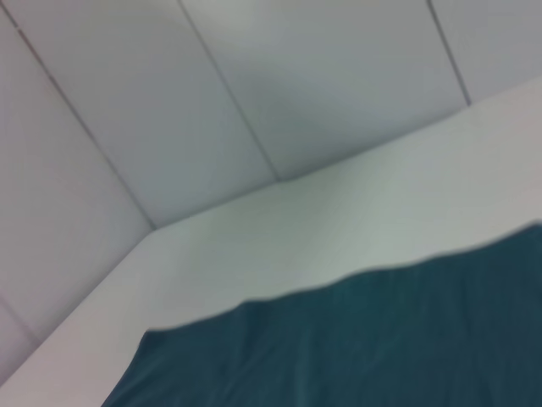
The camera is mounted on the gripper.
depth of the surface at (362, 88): 904 millimetres
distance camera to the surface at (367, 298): 540 millimetres
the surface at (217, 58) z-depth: 977 millimetres
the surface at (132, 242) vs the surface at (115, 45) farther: the surface at (132, 242)
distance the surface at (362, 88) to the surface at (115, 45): 511 millimetres
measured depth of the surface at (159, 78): 1048 millimetres
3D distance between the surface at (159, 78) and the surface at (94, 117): 219 millimetres
